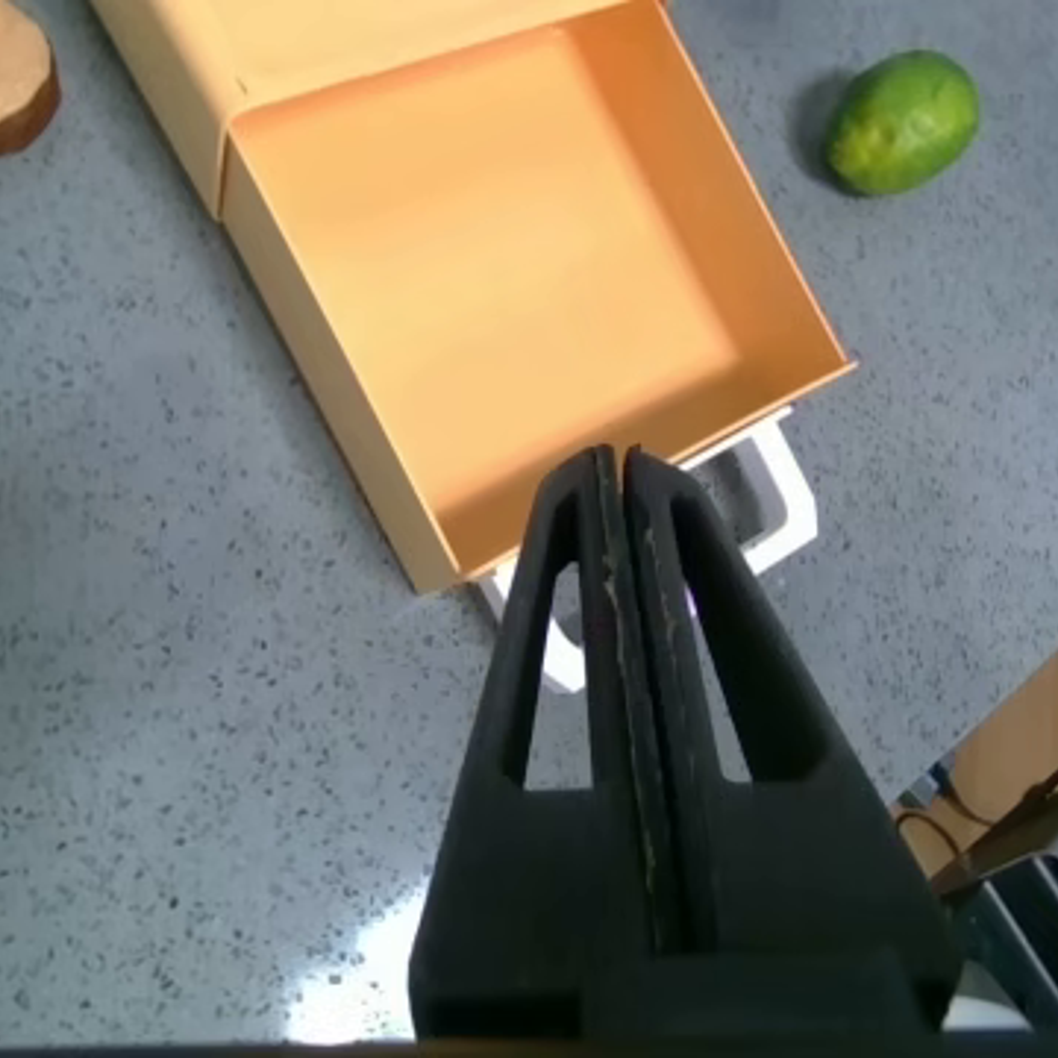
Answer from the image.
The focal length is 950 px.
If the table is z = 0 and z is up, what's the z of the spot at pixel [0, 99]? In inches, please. about 0.9 in
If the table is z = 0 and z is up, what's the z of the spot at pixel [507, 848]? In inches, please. about 11.3 in
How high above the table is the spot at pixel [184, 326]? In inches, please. about 0.0 in
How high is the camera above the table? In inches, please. about 14.1 in
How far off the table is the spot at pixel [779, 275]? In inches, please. about 2.1 in
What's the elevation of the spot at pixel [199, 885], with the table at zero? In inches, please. about 0.0 in
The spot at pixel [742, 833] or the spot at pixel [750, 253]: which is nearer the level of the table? the spot at pixel [750, 253]
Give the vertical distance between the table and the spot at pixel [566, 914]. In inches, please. about 11.5 in
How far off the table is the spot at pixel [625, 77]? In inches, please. about 1.3 in
